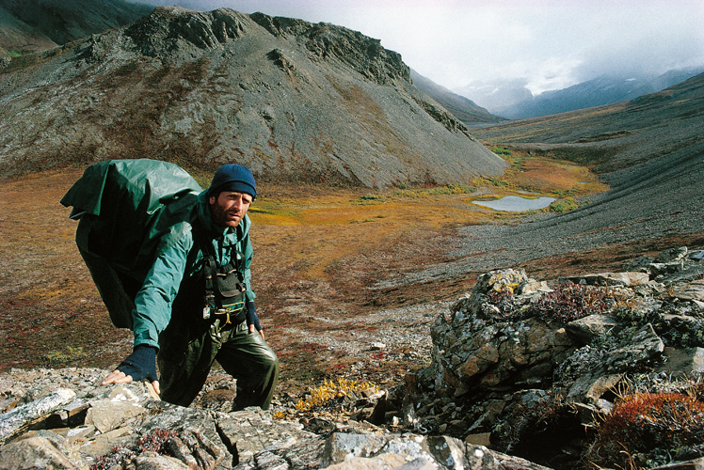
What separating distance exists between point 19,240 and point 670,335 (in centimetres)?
2212

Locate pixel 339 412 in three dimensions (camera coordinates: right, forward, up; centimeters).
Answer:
(-15, 430, -214)

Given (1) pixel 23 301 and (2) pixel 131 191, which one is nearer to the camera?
(2) pixel 131 191

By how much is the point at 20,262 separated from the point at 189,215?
1536 centimetres

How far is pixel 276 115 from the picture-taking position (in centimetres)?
4169

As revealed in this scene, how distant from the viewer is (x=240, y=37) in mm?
47688

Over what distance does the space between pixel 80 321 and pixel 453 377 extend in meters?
10.2

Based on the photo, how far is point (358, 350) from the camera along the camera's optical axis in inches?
285

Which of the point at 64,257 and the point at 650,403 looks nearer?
the point at 650,403

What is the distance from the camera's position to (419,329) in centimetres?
812

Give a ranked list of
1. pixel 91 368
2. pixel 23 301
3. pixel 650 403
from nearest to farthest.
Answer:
pixel 650 403
pixel 91 368
pixel 23 301

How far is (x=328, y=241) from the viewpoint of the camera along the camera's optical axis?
20812mm

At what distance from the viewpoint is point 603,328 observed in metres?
3.32

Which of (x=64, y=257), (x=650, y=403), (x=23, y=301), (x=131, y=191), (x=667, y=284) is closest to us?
(x=650, y=403)

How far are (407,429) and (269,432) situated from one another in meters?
1.43

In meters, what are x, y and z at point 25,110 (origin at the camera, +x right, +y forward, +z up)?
(-33.43, 36.44, 12.78)

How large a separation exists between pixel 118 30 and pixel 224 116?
71.9 ft

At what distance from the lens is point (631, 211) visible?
20.1 meters

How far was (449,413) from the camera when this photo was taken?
3645mm

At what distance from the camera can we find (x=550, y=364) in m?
3.42

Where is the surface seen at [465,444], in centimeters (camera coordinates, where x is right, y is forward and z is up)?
(63, 199, -117)

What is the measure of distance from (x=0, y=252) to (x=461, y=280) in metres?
18.3

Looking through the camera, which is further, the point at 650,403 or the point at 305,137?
the point at 305,137
